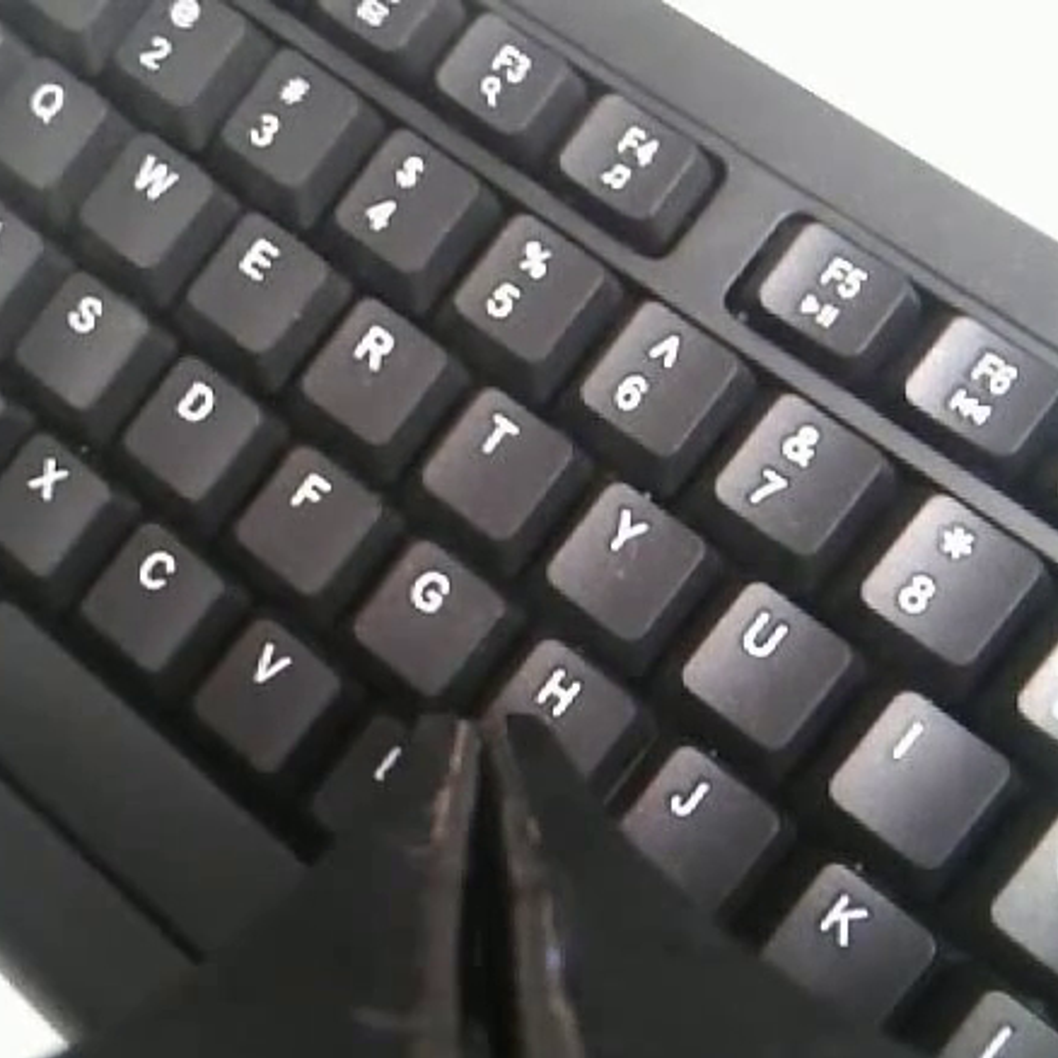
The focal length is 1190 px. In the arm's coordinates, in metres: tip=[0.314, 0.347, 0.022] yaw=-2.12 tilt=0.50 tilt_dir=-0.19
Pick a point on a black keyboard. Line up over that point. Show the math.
Black keyboard: pixel (213, 387)
Going straight down, the gripper lands at: (501, 844)
Gap right in the image ≈ -0.036 m
Gap up in the image ≈ 0.054 m
Image right, in the arm's axes = (cos(yaw), sin(yaw)) = (cos(-2.12), sin(-2.12)) = (-0.522, -0.853)
Image up, in the arm's axes = (-sin(yaw), cos(yaw)) = (0.853, -0.522)
Move = gap right × image right + gap up × image up = -0.036 × (-0.522, -0.853) + 0.054 × (0.853, -0.522) = (0.065, 0.003) m
New position = tip + move = (0.314, 0.347) + (0.065, 0.003) = (0.379, 0.350) m
Length of the move = √(0.065² + 0.003²) = 0.065 m
Lined up to begin with (within 0.02 m)? 0.065 ≥ 0.02, so no
